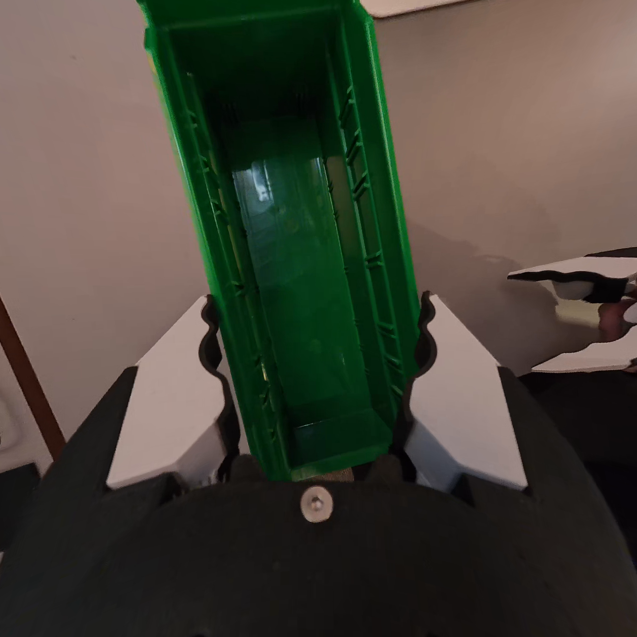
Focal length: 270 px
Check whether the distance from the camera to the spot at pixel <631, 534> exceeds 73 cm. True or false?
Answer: False
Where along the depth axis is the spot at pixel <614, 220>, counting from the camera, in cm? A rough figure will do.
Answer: 35 cm
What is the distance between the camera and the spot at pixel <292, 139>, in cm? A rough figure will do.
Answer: 21 cm
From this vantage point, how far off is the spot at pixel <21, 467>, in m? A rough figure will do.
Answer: 0.30 m
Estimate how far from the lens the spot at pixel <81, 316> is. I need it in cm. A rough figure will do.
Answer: 29 cm
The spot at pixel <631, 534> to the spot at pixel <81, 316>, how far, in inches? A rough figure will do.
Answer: 26 in
